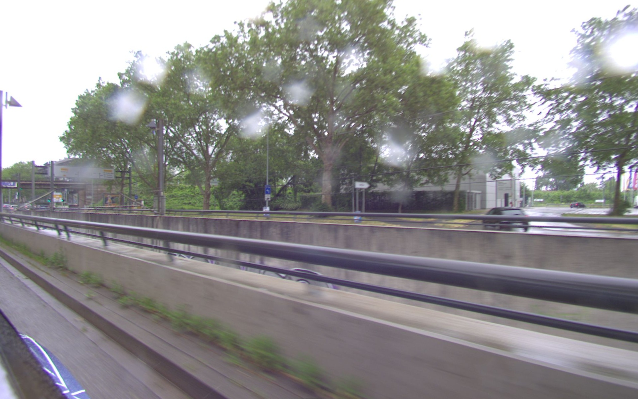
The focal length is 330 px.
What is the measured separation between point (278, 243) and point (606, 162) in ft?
108

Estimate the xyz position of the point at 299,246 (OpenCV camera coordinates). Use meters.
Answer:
(-0.57, 1.86, 13.17)

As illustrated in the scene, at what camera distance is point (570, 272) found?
7597 millimetres

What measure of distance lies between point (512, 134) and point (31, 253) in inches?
1482

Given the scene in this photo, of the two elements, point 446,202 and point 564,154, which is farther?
point 446,202

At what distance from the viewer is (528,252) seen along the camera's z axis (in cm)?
811

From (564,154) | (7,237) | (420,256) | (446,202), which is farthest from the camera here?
(446,202)

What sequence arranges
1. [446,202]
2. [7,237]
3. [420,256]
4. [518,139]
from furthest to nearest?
1. [446,202]
2. [518,139]
3. [7,237]
4. [420,256]

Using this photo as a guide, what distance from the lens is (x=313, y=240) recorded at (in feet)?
41.6

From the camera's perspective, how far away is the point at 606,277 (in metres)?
7.19

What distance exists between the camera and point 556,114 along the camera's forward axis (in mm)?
30011

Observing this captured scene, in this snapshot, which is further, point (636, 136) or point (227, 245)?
point (636, 136)

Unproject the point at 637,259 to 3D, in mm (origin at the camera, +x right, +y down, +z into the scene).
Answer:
(6703, 1225, 6861)

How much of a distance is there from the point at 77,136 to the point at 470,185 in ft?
187

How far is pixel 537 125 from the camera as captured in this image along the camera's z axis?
112ft

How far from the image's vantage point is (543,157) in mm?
29065

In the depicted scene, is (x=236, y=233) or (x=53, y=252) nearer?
(x=53, y=252)

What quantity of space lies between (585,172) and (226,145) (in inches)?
1539

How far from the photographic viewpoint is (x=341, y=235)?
38.8 feet

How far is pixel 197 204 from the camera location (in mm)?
75475

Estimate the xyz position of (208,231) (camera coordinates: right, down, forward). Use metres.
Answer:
(-5.61, 1.72, 17.57)

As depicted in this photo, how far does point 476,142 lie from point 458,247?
103ft

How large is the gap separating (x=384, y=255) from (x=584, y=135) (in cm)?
2586
